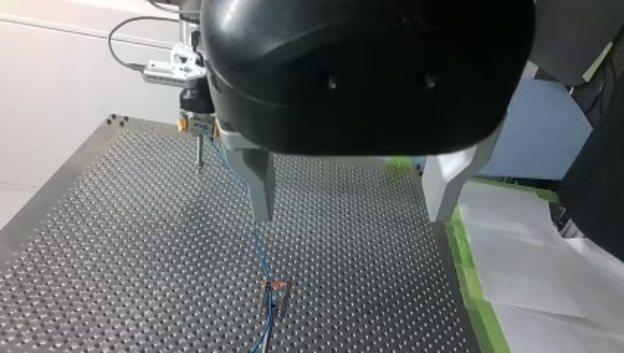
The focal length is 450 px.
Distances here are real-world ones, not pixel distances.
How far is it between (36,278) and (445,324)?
0.635 meters

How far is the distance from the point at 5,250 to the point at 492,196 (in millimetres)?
1008

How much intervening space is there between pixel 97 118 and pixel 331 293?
128.0 centimetres

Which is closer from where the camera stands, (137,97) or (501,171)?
(501,171)

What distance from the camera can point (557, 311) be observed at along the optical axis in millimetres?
813

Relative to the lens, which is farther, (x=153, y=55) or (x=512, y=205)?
(x=153, y=55)

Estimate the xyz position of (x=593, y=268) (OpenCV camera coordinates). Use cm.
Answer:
(58.5, 16.5, 94.8)

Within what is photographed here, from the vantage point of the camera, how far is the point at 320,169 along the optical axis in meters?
1.060

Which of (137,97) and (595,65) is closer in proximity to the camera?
(595,65)

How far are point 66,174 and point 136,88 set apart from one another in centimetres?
75.9

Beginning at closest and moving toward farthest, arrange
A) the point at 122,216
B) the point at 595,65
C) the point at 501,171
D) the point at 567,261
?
the point at 122,216 → the point at 567,261 → the point at 501,171 → the point at 595,65

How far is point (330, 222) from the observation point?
90.0 centimetres

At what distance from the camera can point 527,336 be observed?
29.35 inches

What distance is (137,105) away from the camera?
5.224 feet

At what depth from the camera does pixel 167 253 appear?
0.752 metres

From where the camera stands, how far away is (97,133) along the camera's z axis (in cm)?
102.4

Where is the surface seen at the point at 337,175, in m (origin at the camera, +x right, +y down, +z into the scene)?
(0.049, -0.035, 1.054)

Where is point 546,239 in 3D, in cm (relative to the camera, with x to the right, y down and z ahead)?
(51.5, 10.9, 100.6)

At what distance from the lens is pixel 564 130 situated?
1314 millimetres

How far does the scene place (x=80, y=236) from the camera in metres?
0.752

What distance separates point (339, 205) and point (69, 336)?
1.781 ft

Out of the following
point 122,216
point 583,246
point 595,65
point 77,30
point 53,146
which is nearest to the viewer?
point 122,216

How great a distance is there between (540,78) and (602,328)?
1016mm
